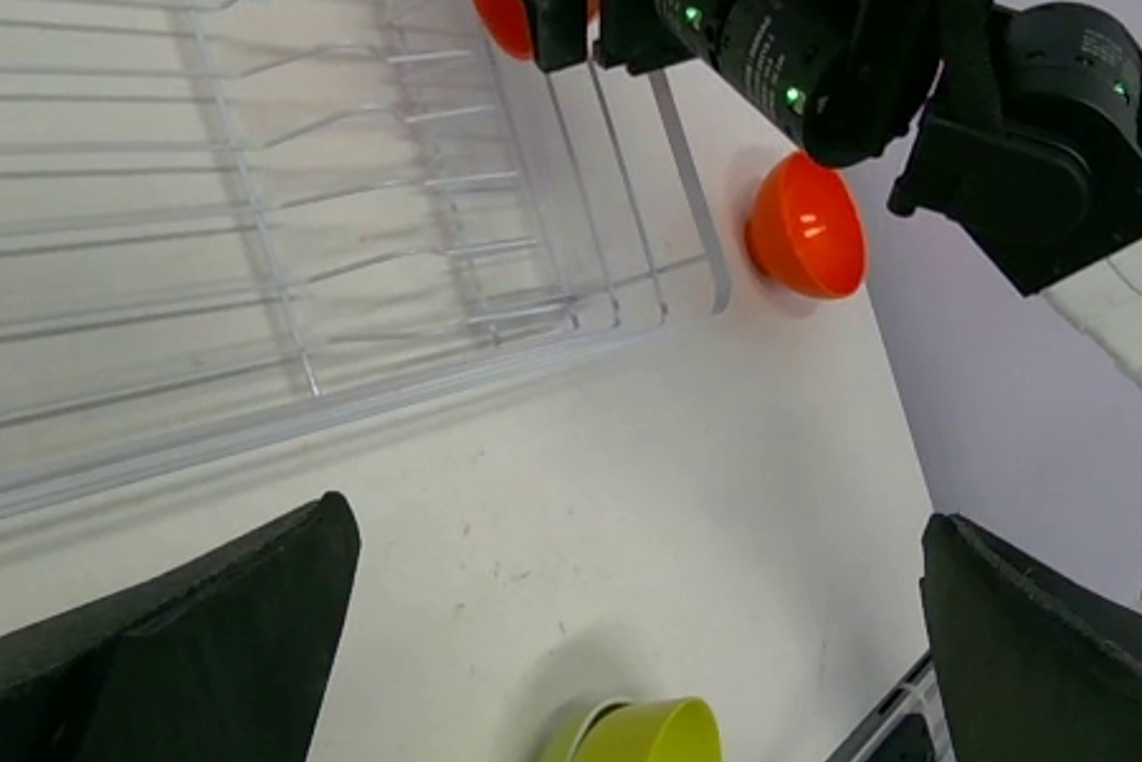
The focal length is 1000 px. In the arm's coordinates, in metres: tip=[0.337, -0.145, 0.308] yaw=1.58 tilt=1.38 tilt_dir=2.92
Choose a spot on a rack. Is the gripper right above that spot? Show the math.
Rack: at (219, 191)
Going straight down, the gripper lands at: (3, 678)
Gap right in the image ≈ 0.030 m
Gap up in the image ≈ 0.209 m
Image right, in the arm's axes = (cos(yaw), sin(yaw)) = (cos(1.58), sin(1.58)) = (-0.009, 1.000)
Image up, in the arm's axes = (-sin(yaw), cos(yaw)) = (-1.000, -0.009)
Move = gap right × image right + gap up × image up = 0.030 × (-0.009, 1.000) + 0.209 × (-1.000, -0.009) = (-0.209, 0.028) m
New position = tip + move = (0.337, -0.145) + (-0.209, 0.028) = (0.128, -0.117) m
Distance to move = √((-0.209)² + 0.028²) = 0.211 m
Lined up (within 0.02 m)? 0.211 ≥ 0.02, so no
